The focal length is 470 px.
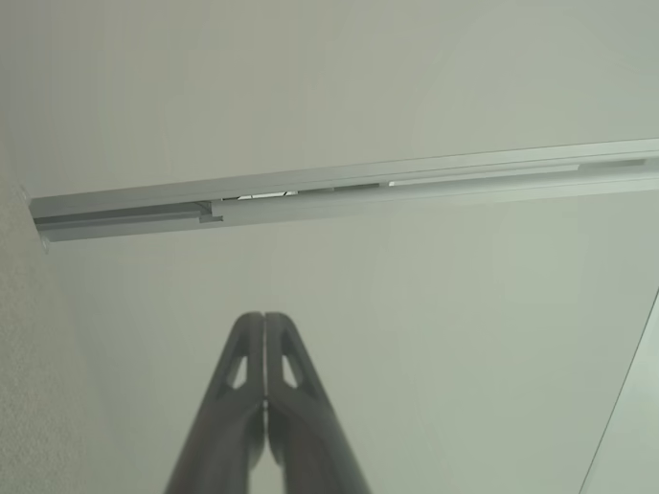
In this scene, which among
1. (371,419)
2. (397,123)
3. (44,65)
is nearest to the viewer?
(44,65)

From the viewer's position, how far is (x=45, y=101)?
22.06 inches

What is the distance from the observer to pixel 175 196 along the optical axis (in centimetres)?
64.3

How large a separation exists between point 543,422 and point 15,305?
97.1 cm

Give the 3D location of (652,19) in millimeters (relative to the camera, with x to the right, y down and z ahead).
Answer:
(414, -292, 668)

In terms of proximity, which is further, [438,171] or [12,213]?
[438,171]

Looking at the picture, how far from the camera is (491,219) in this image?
0.756 meters

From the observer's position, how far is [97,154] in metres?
0.598

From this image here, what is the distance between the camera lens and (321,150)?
0.657 m

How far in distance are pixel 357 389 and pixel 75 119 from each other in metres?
0.623

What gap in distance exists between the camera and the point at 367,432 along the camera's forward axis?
0.886 meters

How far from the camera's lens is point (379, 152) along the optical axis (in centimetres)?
67.3

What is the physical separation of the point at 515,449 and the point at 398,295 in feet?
1.537

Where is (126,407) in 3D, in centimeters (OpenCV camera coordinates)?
(-35.6, 28.2, 77.0)

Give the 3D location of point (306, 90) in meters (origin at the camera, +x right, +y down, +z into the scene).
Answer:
(-0.030, -0.199, 0.620)

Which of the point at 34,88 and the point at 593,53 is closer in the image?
the point at 34,88

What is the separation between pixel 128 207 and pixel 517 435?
33.45 inches

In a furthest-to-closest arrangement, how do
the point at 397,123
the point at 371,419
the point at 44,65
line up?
the point at 371,419 → the point at 397,123 → the point at 44,65

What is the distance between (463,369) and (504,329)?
0.328ft

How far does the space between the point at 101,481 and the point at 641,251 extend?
866 mm

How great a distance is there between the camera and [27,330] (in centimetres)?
29.1

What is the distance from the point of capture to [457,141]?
68.7cm
